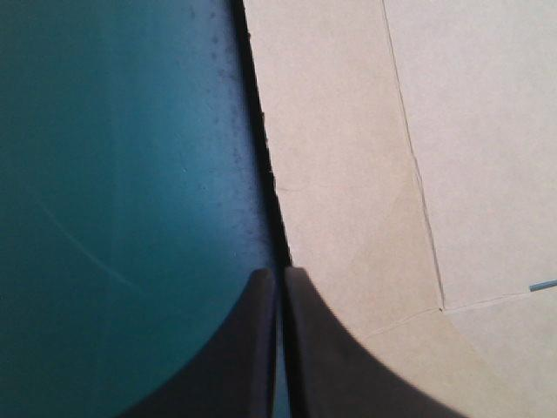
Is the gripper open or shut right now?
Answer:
The gripper looks closed, with its dark fingers meeting at the tips.
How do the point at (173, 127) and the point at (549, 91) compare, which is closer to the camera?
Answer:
The point at (173, 127)
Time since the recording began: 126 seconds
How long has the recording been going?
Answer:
The recording has been going for 126 seconds.
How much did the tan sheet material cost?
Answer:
Can't tell from the photo.
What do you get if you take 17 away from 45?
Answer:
28
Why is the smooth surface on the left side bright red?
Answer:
It isn't red; it's dark teal-blue.
